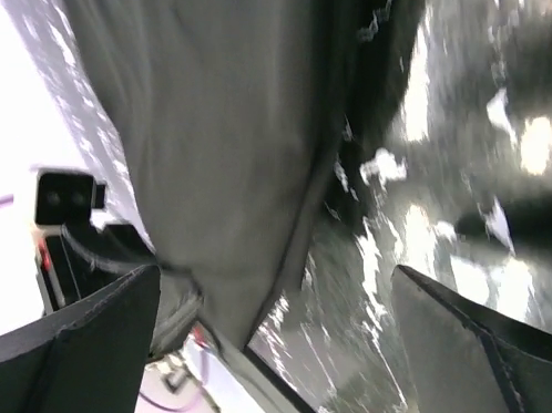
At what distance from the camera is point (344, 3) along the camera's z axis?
0.405 feet

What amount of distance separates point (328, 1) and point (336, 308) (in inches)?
6.53

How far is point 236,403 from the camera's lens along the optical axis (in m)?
0.752

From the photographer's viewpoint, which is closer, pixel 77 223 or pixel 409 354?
pixel 409 354

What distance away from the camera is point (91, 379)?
93mm

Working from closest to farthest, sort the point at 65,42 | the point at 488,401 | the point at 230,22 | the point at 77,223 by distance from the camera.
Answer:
the point at 488,401, the point at 230,22, the point at 77,223, the point at 65,42

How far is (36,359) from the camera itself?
73 millimetres

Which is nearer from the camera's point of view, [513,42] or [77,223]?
[513,42]

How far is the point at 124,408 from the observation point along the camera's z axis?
0.112 metres

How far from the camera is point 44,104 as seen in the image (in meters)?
0.691

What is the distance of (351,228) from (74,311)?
4.69 inches

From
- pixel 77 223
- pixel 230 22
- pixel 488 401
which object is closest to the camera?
pixel 488 401

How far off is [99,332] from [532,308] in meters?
0.122

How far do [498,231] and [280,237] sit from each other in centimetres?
8.5

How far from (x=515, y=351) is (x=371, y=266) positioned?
11.6cm

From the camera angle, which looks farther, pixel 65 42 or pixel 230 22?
pixel 65 42

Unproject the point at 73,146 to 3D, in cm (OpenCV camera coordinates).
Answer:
(-34.3, -10.1, 73.6)

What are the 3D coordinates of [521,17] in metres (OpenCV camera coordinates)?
(0.053, -0.041, 0.093)

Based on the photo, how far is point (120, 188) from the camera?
587 millimetres

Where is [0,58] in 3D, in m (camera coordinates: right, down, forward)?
(-0.402, -0.216, 0.634)

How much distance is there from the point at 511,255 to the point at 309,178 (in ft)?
0.238

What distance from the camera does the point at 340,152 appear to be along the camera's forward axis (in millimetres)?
166

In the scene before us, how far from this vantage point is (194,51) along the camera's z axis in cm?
18.3
